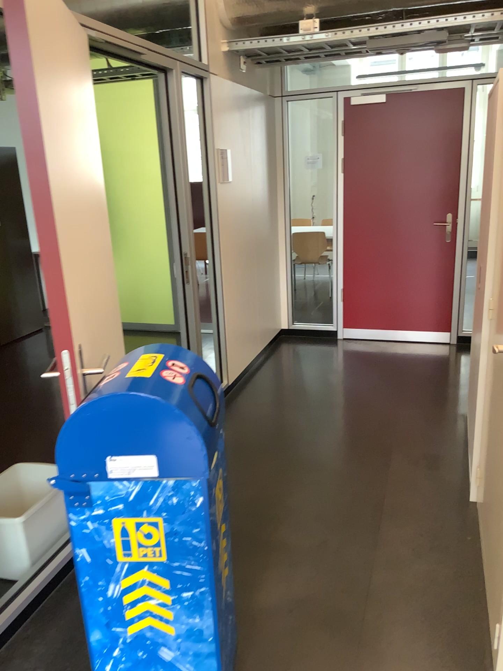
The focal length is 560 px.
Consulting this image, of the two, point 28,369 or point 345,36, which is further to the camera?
point 345,36

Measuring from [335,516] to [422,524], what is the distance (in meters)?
0.38

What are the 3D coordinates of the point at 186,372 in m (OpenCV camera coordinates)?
(-0.17, 0.12, 1.51)

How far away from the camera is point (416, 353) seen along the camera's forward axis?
4.71m

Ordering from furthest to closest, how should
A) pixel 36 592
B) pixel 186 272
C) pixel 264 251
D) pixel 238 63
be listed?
pixel 264 251 → pixel 238 63 → pixel 186 272 → pixel 36 592

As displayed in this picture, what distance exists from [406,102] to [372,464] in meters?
3.02

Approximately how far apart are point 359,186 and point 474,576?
11.3 feet

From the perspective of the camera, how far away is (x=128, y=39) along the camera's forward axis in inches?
94.3

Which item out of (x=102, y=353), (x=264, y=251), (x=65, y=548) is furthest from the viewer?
(x=264, y=251)

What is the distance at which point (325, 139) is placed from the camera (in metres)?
4.85

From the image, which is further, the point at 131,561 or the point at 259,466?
the point at 259,466

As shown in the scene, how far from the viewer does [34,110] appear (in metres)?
1.37

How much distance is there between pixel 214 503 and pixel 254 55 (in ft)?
10.9

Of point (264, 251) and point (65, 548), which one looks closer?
point (65, 548)

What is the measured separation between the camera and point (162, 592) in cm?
147

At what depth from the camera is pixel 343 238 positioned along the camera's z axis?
4.97 metres

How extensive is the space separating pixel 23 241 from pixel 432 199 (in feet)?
11.5

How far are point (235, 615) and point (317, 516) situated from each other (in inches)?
27.2

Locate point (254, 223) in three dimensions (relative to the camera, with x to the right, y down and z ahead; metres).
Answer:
(0.03, -0.85, 4.52)

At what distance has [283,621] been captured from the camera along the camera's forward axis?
78.7 inches

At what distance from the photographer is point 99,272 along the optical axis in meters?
1.97

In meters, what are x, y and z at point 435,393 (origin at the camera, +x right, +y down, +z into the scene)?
(1.29, 0.45, 3.89)

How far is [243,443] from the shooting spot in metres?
3.33
